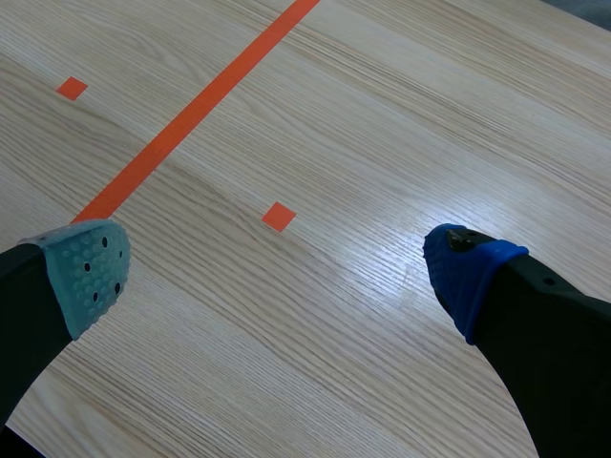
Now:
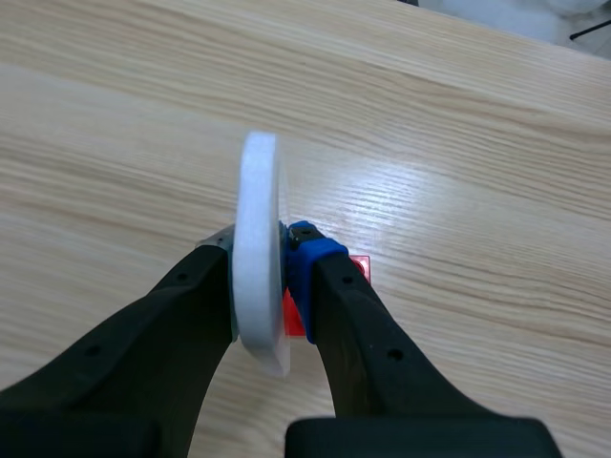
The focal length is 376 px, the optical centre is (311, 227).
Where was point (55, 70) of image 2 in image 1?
[395, 28]
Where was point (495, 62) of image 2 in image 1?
out of view
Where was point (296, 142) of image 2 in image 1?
[534, 104]
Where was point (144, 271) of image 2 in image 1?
[441, 147]
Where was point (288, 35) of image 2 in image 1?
[535, 39]
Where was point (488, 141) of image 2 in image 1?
out of view
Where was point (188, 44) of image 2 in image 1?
[471, 31]
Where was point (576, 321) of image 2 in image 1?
out of view
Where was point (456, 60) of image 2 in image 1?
out of view
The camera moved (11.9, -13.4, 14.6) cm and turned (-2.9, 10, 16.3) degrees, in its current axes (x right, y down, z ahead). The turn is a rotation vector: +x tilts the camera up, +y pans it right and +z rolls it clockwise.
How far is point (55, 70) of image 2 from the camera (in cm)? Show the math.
Same point in image 1: (395, 28)
Lens distortion: small
Without the rotation = (395, 28) rotated by (2.9, -10, -16.3) degrees = (268, -1)
Disparity in x = 268 - 55 = 213 px
Pixels from centre = 268 - 311 = -43 px
Depth = (focal length * move right - pixels from centre * move ahead) / disparity = (376 * 11.9 - (-43) * 14.6) / 213 = (4474.4 - (-627.8)) / 213 = 5102.2 / 213 = 24.0 cm
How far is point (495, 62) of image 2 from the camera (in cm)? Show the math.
Same point in image 1: out of view, so can't triangulate
Depth ~ 29.8 cm
